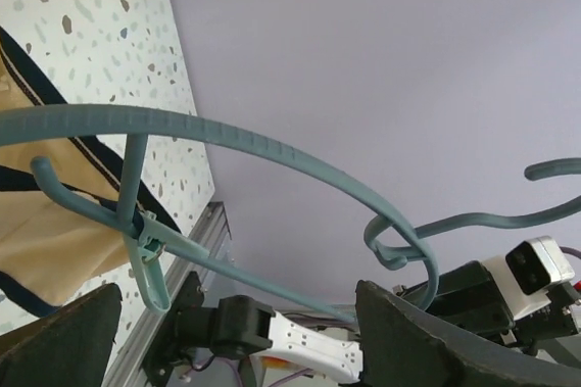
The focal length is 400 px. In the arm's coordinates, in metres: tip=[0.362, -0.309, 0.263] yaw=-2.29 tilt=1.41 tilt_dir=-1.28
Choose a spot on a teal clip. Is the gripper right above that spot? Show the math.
Teal clip: at (148, 267)
Where the gripper would land: (35, 281)
Offset right in the picture ≈ 0.013 m
Offset up in the picture ≈ 0.006 m
Picture right, in the arm's axes = (cos(yaw), sin(yaw)) = (cos(-2.29), sin(-2.29)) = (-0.659, -0.752)
Picture up, in the arm's axes = (-sin(yaw), cos(yaw)) = (0.752, -0.659)
Move = offset right · picture right + offset up · picture up = 0.013 · (-0.659, -0.752) + 0.006 · (0.752, -0.659) = (-0.004, -0.014) m
Goal = tip + move = (0.362, -0.309) + (-0.004, -0.014) = (0.358, -0.323) m
Distance to move = √((-0.004)² + (-0.014)²) = 0.015 m
Lined up (within 0.02 m)? 0.015 < 0.02, so yes
